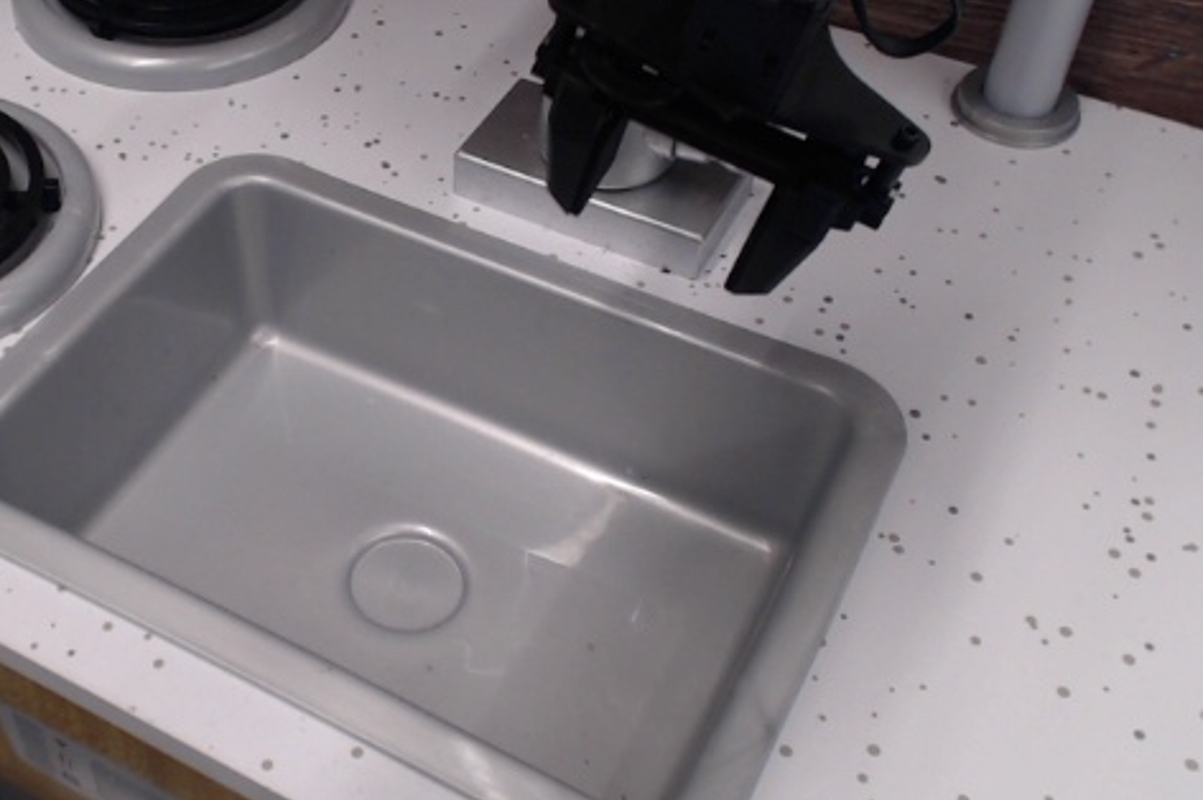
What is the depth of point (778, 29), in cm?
36.7
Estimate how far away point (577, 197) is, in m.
0.438
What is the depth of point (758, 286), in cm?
42.8
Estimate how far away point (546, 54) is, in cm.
41.7
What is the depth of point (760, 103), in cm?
38.5
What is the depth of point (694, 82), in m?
0.390
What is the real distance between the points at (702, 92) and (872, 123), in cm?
4.3
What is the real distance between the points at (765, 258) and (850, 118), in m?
0.047
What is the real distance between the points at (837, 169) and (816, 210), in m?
0.012
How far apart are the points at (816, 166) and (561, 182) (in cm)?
7.2
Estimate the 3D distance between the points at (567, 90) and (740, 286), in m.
0.076
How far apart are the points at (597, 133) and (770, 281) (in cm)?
6.3
